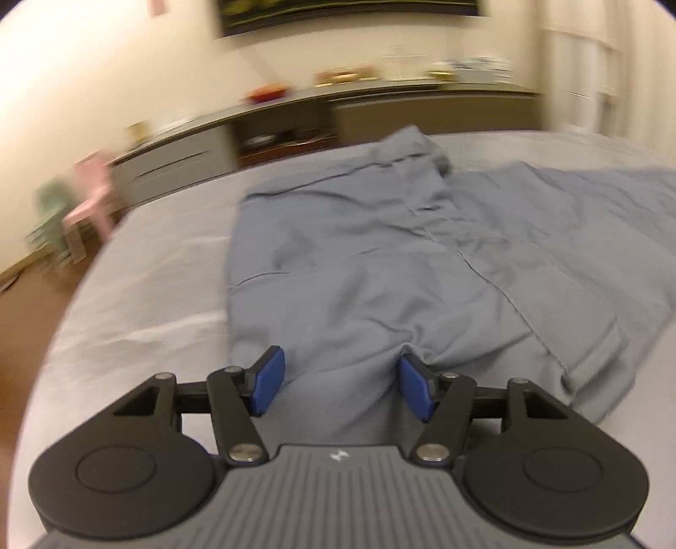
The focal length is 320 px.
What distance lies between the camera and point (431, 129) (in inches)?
53.68

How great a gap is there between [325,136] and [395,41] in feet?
2.416

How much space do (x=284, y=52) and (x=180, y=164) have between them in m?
0.801

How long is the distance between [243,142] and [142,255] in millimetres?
1330

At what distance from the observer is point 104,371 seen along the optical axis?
201 mm

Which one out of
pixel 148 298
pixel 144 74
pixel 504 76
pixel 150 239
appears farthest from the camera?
pixel 504 76

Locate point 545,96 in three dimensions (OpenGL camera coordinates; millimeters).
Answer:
(1356, 1256, -1462)

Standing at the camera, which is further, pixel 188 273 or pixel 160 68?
pixel 160 68

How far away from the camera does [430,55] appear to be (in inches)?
55.14

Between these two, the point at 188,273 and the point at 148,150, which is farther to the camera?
the point at 148,150

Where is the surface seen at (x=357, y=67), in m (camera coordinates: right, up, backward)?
(0.091, 1.194, -1.416)

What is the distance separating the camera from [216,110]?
1435 millimetres

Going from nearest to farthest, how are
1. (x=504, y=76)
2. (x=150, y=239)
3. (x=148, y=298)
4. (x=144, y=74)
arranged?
(x=148, y=298) → (x=150, y=239) → (x=144, y=74) → (x=504, y=76)

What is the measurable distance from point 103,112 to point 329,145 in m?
1.393

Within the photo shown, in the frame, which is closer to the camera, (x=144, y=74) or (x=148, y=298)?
(x=148, y=298)

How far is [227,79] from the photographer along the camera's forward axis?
1.334m

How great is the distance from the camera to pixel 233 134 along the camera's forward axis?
127.8 cm

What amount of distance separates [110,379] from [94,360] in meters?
0.040

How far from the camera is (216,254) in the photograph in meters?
0.294

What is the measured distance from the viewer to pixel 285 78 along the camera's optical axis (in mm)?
1403

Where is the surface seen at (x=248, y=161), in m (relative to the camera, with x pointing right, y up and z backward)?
(-0.442, 0.590, -1.373)

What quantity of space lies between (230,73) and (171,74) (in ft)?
1.122

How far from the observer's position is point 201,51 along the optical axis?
3.909 feet
